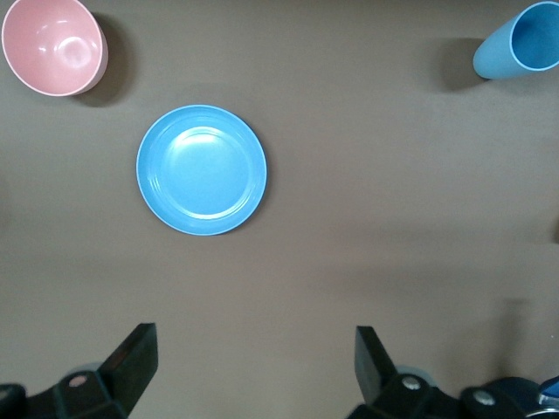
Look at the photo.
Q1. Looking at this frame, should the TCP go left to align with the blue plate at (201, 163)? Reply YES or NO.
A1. YES

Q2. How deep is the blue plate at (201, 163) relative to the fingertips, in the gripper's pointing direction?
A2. 38.4 centimeters ahead.

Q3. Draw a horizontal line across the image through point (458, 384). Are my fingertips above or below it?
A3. In the image, the fingertips are above point (458, 384).

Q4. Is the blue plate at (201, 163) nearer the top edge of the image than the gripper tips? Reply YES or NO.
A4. YES.

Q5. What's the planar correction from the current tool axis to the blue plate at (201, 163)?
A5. It's 11.3 centimeters left and 9.1 centimeters up.

